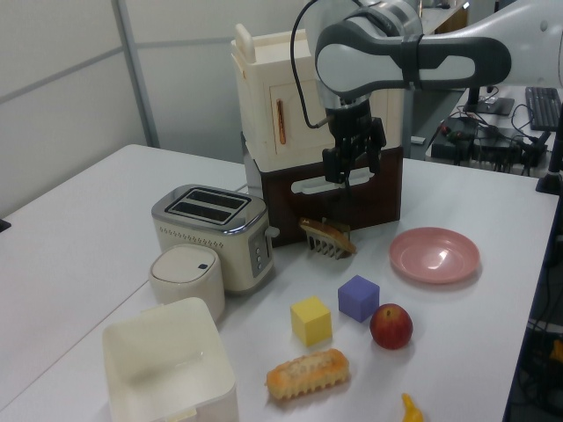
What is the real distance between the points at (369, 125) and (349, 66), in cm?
21.2
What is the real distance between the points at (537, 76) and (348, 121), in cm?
31.8
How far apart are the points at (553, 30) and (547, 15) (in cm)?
2.0
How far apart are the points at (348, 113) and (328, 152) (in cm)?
7.3
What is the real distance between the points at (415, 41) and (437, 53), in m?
0.032
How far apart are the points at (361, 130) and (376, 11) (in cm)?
20.7
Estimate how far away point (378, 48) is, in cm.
68.2
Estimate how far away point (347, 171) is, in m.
0.932
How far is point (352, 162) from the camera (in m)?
0.928
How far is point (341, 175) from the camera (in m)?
0.932
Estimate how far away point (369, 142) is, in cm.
95.3
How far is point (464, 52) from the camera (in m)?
0.632
